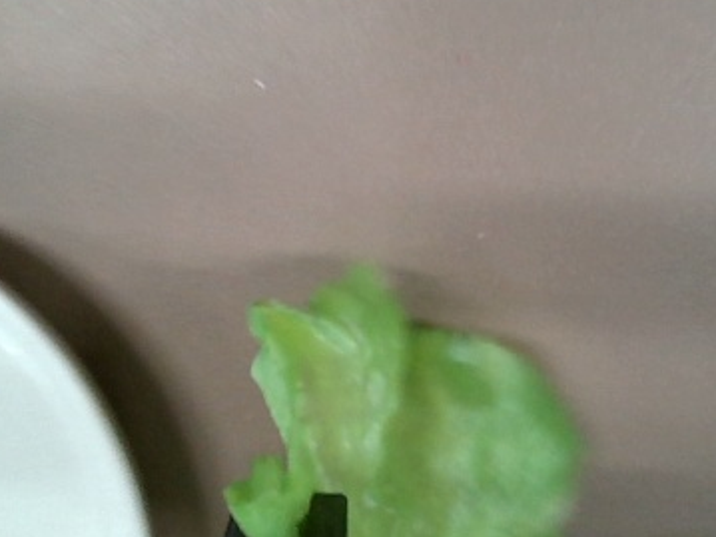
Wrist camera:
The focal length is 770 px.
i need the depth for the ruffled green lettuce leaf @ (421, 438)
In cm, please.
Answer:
Around 17.4 cm.
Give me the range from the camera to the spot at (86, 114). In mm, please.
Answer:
189 mm.
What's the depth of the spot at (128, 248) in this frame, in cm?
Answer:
The camera is 19.5 cm from the spot at (128, 248).
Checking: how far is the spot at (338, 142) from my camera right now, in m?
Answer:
Maybe 0.184 m.
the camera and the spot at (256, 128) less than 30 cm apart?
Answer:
Yep
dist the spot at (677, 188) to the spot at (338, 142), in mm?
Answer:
About 79 mm.
